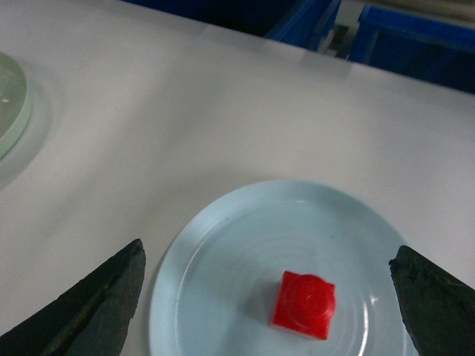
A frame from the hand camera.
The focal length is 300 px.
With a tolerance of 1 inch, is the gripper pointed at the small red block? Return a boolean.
false
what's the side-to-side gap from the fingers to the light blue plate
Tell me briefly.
0.3 inches to the left, more or less.
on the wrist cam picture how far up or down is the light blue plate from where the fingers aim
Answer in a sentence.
Move 3.3 inches down.
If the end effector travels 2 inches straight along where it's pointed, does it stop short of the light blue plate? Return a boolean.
true
